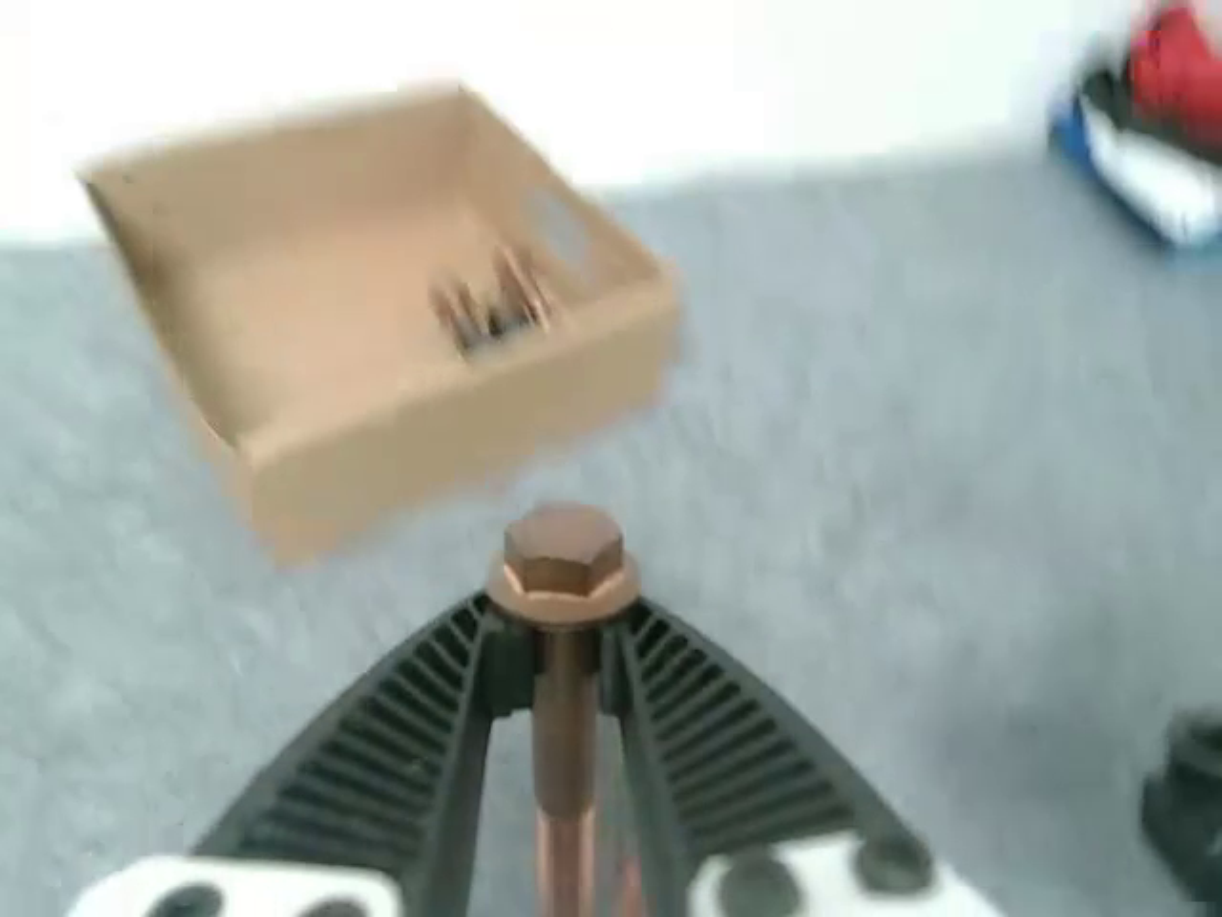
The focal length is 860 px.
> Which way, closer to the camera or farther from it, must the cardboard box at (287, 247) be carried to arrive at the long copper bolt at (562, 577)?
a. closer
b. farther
a
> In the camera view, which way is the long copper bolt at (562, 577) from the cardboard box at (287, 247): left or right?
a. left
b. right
b
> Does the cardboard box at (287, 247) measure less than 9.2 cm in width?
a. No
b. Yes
a
